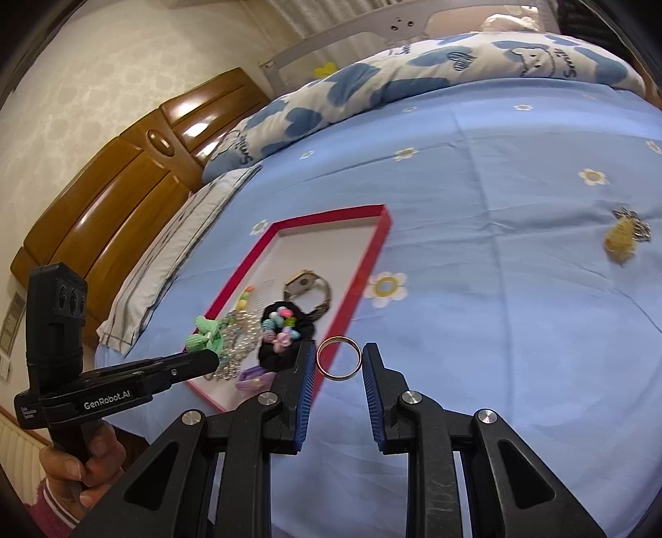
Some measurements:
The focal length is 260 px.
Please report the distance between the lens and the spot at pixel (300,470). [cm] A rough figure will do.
Approximately 16 cm.
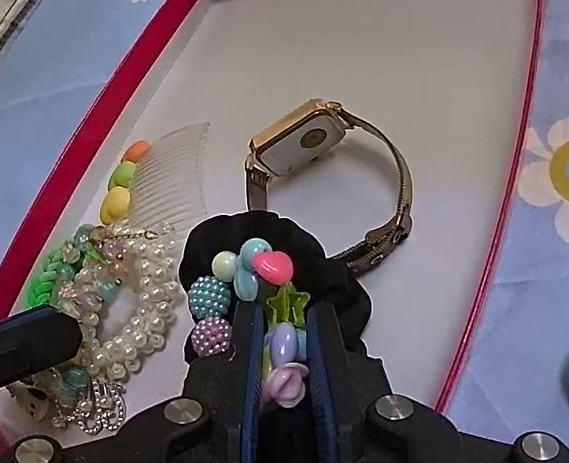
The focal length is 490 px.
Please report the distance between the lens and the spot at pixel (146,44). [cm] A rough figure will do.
Approximately 25 cm.
